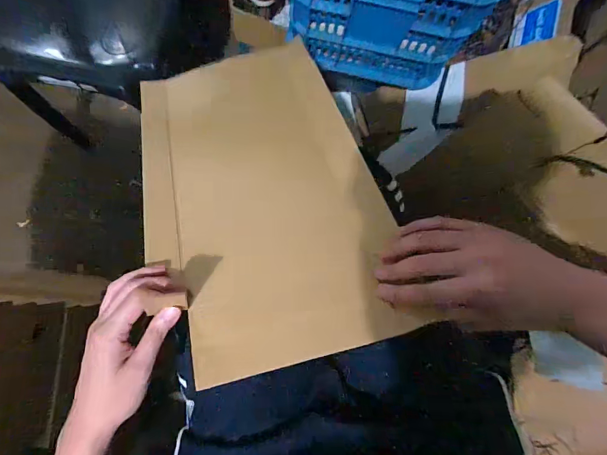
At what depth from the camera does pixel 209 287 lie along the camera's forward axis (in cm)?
39.4

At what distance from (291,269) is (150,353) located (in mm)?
172

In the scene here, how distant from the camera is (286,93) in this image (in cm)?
54.9

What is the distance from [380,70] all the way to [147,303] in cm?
71.5

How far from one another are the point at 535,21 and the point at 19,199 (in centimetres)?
104.3

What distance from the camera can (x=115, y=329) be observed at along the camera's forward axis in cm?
32.2

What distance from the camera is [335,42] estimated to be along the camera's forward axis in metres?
0.735

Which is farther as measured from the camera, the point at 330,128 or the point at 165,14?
the point at 165,14

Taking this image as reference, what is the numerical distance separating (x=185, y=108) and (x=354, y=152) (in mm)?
283

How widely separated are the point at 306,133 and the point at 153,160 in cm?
22.1

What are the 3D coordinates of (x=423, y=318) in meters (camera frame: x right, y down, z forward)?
(0.111, 0.086, 0.346)

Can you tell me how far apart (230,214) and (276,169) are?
0.092 m

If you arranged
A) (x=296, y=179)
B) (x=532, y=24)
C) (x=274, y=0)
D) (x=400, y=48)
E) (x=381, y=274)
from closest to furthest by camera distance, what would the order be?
(x=381, y=274) < (x=296, y=179) < (x=400, y=48) < (x=532, y=24) < (x=274, y=0)

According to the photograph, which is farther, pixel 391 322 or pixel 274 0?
pixel 274 0

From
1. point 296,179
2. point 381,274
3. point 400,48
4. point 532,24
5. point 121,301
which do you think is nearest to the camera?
point 121,301

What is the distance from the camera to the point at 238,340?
0.379 metres

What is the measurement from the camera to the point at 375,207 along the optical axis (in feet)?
1.359

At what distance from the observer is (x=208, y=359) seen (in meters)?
0.358

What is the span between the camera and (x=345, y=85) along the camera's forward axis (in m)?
1.065

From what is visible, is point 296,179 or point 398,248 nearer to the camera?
point 398,248

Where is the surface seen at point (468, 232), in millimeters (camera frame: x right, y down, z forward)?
(151, 5, 346)

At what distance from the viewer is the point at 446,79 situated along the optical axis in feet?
2.662

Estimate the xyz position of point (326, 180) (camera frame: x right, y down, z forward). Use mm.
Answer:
(29, -60, 463)
